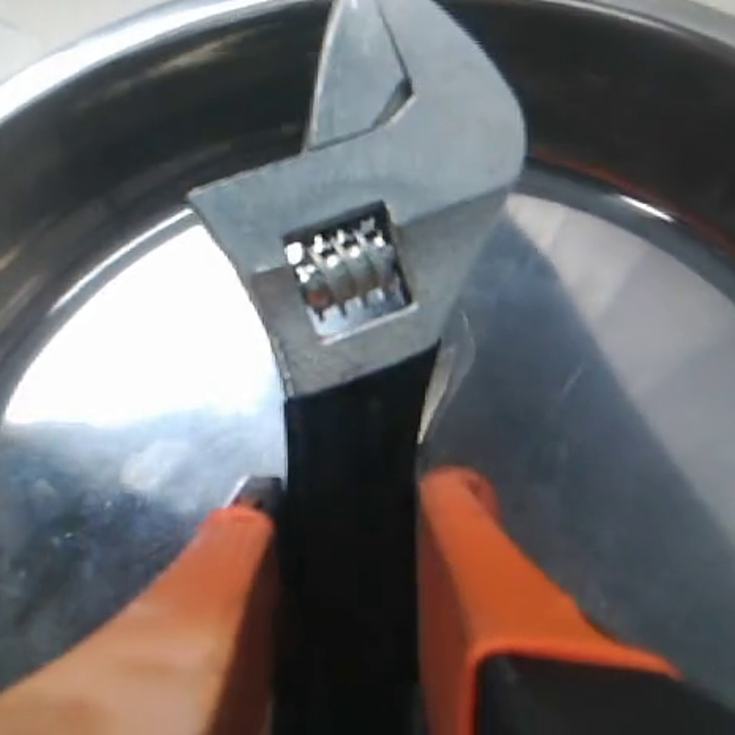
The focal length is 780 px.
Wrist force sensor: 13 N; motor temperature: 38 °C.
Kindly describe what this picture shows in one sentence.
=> An adjustable wrench with a dark handle is positioned between two orange gripper fingers over a shiny, round metal container.
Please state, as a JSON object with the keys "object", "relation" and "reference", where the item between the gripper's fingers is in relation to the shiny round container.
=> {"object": "adjustable wrench", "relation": "in or above", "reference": "shiny round metal container"}
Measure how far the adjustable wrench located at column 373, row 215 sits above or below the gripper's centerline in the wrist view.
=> 5.1 centimetres up
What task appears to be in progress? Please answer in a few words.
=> Picking up or placing a tool.
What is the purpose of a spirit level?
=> A spirit level is used to check whether a surface is horizontal or vertical.
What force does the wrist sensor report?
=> The wrist sensor reports a force of 13 N.
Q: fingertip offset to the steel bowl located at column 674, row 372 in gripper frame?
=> 5.6 centimetres to the right; 1.7 centimetres up; 2.2 centimetres forward
